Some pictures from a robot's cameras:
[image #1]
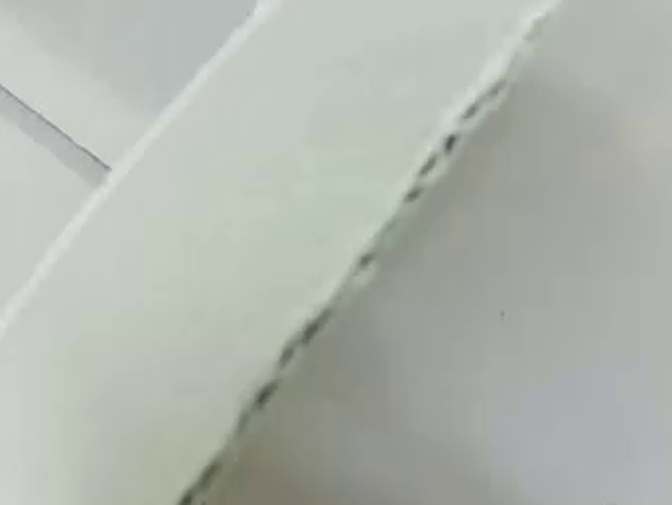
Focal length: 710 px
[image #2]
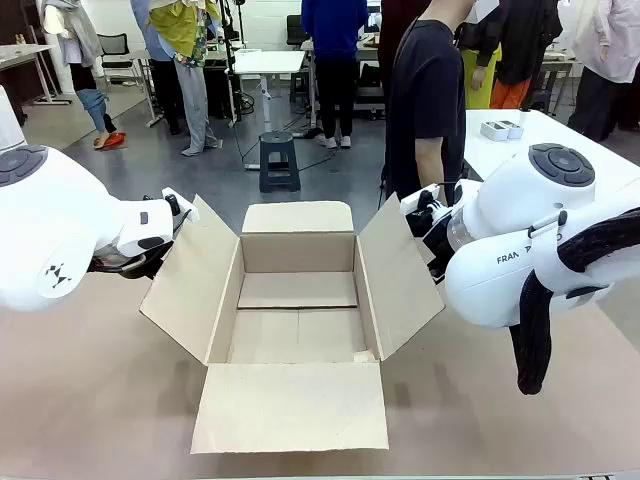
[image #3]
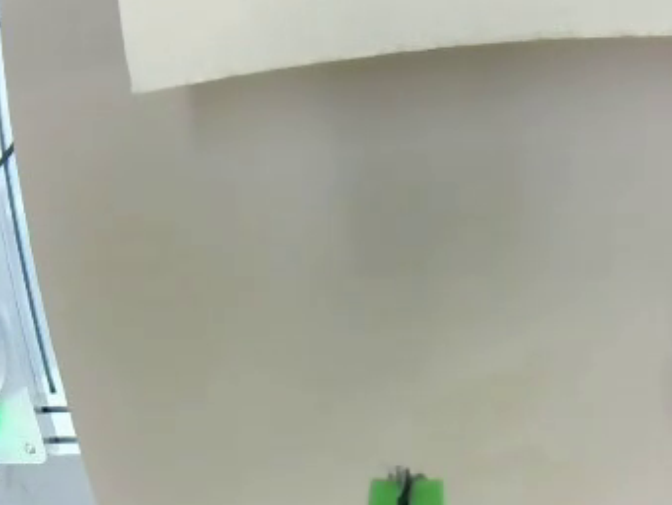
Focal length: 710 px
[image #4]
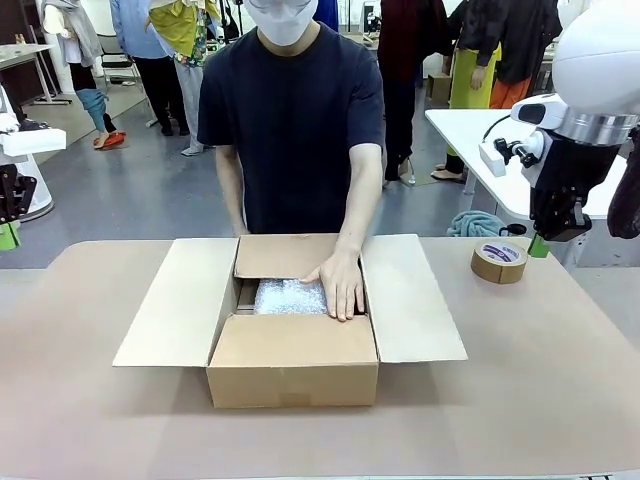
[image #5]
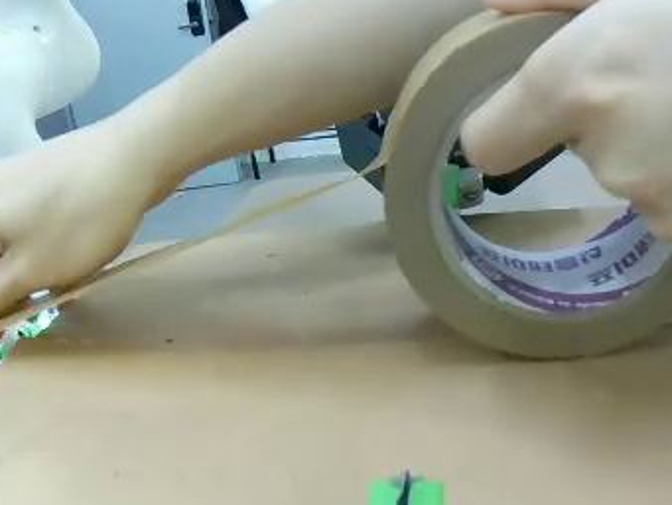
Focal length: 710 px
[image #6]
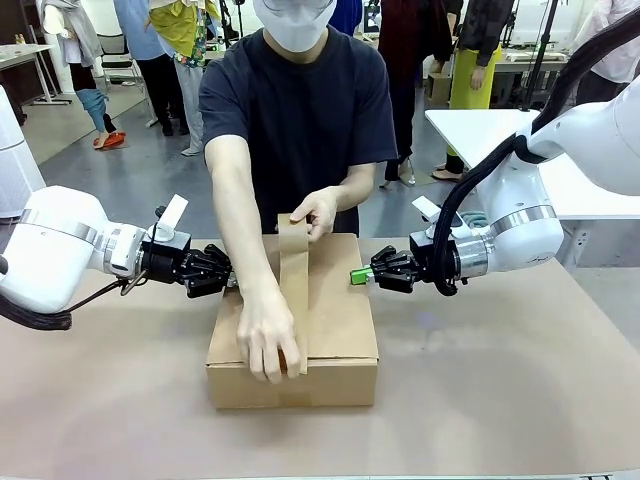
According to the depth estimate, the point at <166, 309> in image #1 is 15 centimetres from the camera.
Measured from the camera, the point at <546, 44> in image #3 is 33 centimetres away.
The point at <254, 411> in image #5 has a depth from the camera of 22 centimetres.
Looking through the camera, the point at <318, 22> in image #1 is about 18 centimetres away.
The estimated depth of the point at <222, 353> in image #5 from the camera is 26 centimetres.
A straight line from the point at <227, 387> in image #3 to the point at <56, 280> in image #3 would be 12 centimetres long.
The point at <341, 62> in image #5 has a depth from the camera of 27 centimetres.
